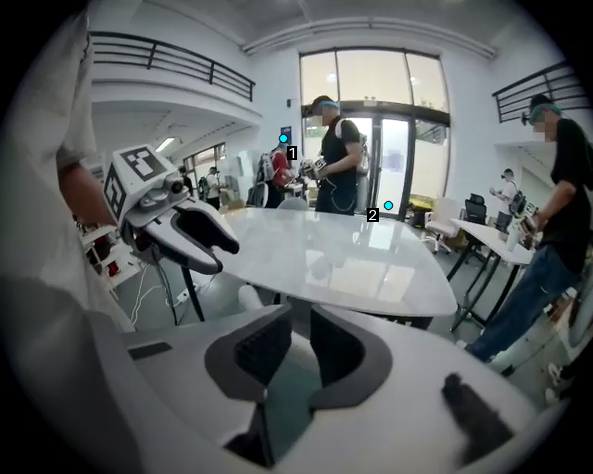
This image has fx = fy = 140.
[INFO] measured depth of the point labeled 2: 3.05 metres
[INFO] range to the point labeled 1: 2.97 metres
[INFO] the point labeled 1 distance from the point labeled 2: 3.06 metres
